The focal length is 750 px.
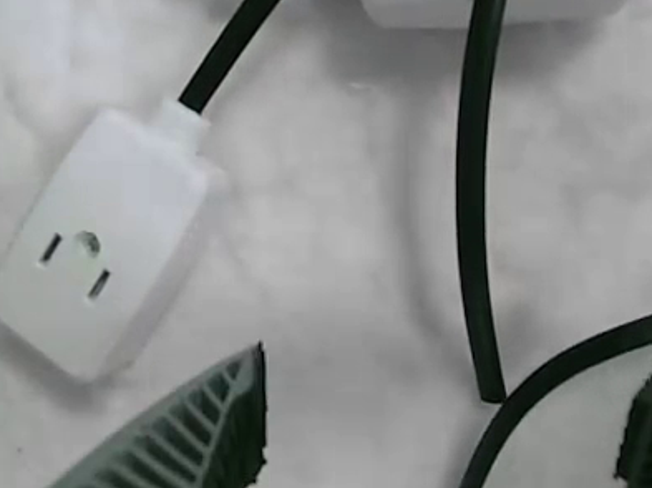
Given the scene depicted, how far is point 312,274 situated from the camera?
0.456 ft

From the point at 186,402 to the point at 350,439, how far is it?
0.045 metres

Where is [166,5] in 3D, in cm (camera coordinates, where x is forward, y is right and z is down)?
(13.7, -2.9, -4.4)

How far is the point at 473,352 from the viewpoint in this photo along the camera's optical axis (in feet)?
0.432

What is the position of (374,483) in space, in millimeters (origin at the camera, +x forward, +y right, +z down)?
(142, 9, 44)

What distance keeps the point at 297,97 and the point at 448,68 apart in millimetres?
27

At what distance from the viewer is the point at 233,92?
13.7 centimetres

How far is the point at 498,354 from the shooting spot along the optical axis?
0.437ft

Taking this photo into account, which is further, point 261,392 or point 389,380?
point 389,380

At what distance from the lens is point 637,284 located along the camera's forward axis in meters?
0.133

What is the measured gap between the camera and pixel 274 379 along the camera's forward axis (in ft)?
0.466

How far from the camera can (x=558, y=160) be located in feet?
0.433

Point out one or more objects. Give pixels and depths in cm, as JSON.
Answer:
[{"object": "white three-hole socket", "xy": [93, 251], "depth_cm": 12.9}]

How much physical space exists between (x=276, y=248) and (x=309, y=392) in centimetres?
2.8

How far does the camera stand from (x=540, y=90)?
5.15 inches

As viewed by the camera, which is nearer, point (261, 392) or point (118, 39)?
point (261, 392)
